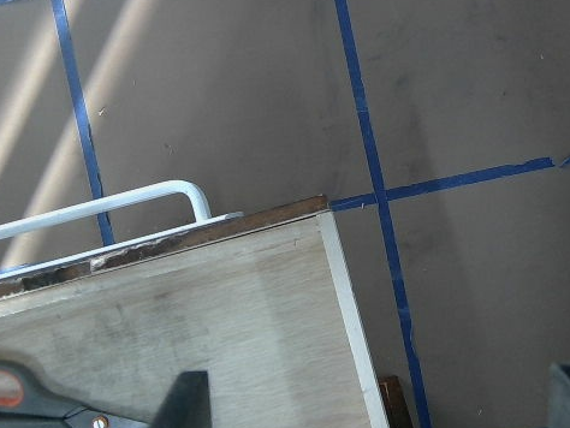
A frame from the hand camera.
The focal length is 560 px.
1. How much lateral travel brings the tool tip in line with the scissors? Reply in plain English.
227 mm to the left to line up with the scissors.
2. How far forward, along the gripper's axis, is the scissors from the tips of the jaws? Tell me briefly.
Around 193 mm to go.
